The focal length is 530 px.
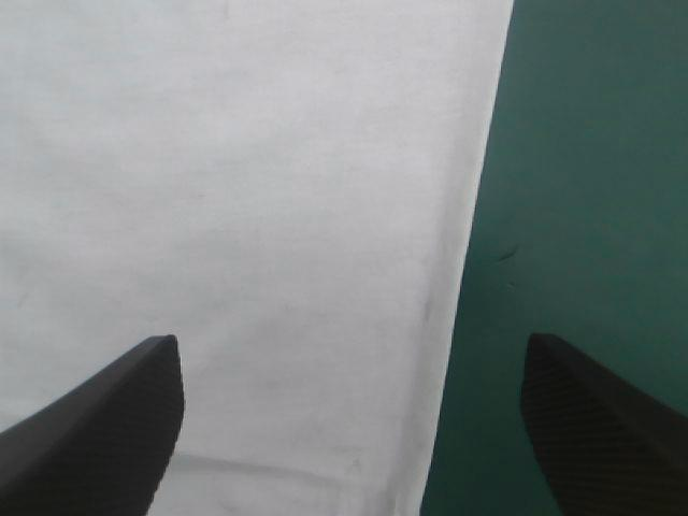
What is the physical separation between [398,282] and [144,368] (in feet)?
0.35

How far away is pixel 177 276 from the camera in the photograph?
0.19 meters

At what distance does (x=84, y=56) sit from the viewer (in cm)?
18.6

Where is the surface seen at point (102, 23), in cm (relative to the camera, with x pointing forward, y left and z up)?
(18.4, 8.2, 7.2)

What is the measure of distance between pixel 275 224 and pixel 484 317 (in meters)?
0.08

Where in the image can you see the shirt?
(238, 215)

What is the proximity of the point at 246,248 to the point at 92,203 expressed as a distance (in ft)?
0.19

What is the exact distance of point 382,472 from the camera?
19.9 cm

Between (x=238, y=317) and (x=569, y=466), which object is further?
(x=238, y=317)

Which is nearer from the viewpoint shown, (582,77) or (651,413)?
(651,413)

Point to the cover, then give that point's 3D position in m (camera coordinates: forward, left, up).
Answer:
(258, 237), at (0.192, 0.030, -0.001)

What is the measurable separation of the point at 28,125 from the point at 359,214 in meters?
0.12

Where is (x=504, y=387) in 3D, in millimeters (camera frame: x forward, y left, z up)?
(195, -59, -56)

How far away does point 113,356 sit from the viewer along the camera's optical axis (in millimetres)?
198

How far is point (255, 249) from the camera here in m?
0.19

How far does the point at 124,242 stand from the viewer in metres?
0.19

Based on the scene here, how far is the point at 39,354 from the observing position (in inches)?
7.87

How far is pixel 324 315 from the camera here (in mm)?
194

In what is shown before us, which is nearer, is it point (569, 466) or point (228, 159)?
point (569, 466)
